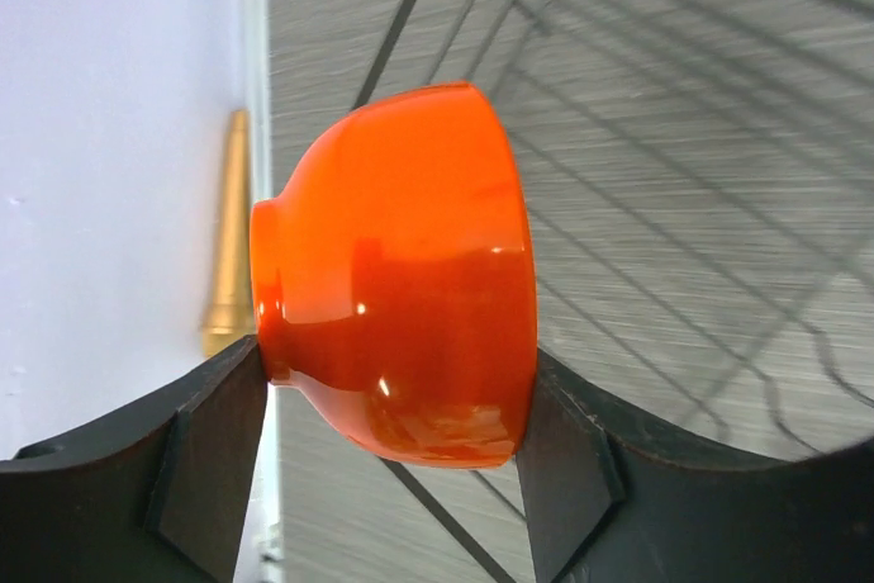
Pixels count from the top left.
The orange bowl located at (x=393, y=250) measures 6.3 centimetres across.
